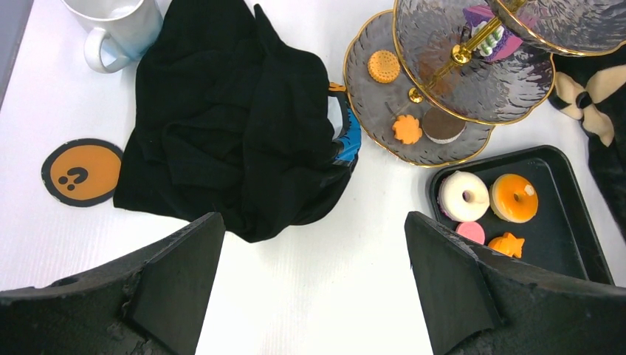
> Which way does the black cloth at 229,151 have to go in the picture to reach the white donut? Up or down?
Down.
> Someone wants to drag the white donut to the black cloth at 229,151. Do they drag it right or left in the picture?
Left.
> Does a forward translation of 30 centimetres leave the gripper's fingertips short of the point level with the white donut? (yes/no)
No.
